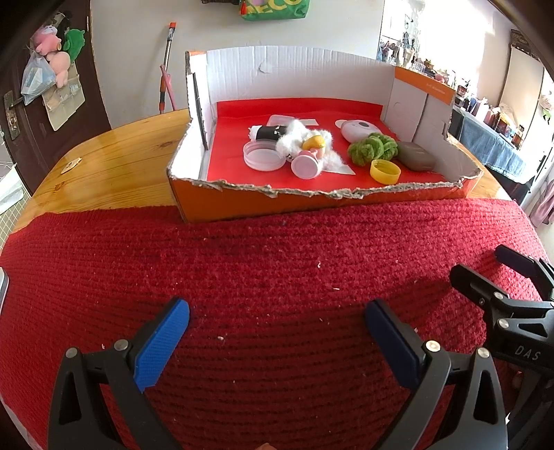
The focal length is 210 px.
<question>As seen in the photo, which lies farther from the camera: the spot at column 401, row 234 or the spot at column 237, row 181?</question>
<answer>The spot at column 237, row 181 is the farther one.</answer>
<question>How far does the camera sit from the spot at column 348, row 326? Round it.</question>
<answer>I'd say 10cm.</answer>
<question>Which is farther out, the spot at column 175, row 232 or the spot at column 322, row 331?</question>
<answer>The spot at column 175, row 232 is farther.</answer>
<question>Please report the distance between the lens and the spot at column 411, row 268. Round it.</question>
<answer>Close to 12cm.</answer>
